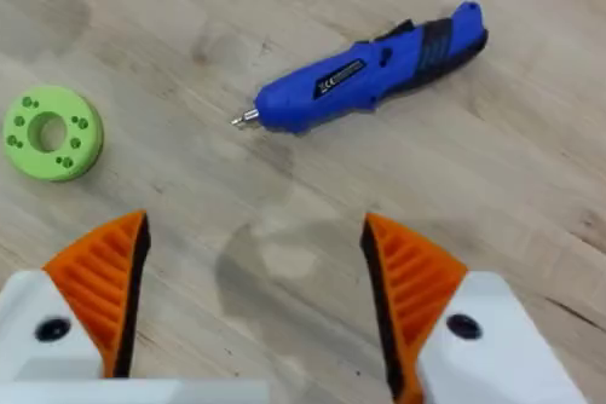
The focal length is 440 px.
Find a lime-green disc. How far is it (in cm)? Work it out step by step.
Position in the image: (47, 102)
Edge pixels: (6, 118), (99, 149)
Size in the image = √((99 − 6)² + (149 − 118)²) = 98 px
Physical size ≈ 9.1 cm
Depth = focal length × physical size ÷ size in the image = 440 × 9.1 ÷ 98 = 40.9 cm
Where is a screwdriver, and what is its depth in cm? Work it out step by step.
Position in the image: (386, 65)
Edge pixels: (258, 124), (482, 22)
Size in the image = √((482 − 258)² + (124 − 22)²) = 246 px
Physical size ≈ 20.3 cm
Depth = focal length × physical size ÷ size in the image = 440 × 20.3 ÷ 246 = 36.3 cm
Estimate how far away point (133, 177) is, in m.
0.424
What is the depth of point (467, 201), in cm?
40.2
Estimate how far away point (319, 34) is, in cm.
41.2
